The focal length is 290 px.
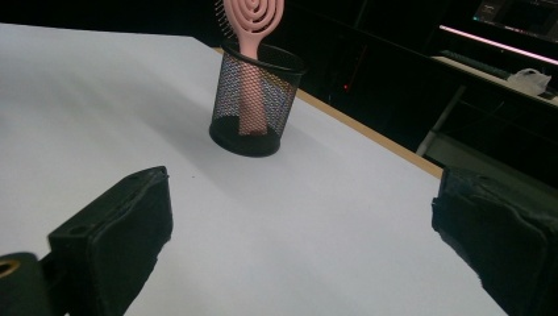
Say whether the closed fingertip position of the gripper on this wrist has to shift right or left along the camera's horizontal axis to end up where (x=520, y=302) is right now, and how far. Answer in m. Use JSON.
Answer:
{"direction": "right", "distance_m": 0.045}

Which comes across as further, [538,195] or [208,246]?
[538,195]

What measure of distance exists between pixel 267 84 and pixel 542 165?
173.8 centimetres

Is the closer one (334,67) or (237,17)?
(237,17)

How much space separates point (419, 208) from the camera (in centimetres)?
31.2

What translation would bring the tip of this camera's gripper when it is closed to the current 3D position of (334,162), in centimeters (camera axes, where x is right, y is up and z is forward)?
(5.9, 0.1, 23.2)

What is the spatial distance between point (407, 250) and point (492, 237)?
0.198m

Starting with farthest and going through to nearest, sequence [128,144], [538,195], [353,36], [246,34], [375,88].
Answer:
[375,88] → [538,195] → [353,36] → [246,34] → [128,144]

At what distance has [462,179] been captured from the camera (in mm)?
77

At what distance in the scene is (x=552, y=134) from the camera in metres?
1.346

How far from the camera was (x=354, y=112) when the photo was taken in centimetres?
191.6

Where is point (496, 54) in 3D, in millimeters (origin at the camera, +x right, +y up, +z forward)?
(1007, 476, 1308)

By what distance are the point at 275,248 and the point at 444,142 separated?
164.4 cm

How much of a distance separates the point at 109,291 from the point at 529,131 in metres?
1.840

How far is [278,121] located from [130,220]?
236 mm

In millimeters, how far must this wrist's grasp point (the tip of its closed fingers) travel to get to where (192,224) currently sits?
125

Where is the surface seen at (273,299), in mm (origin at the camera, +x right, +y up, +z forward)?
(-3, -87, 176)

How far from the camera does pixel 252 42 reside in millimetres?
290

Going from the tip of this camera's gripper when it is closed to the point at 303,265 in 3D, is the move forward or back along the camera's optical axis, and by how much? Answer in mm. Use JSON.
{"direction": "forward", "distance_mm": 91}

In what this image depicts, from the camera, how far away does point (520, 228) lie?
0.062 m

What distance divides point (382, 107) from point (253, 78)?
1.621m

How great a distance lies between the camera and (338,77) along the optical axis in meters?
1.926

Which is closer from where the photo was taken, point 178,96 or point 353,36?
point 178,96

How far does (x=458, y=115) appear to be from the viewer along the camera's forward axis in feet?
5.009

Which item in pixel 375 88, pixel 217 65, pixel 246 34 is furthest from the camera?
pixel 375 88

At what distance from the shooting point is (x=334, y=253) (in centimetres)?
22.2

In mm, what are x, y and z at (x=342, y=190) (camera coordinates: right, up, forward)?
(67, -34, 299)
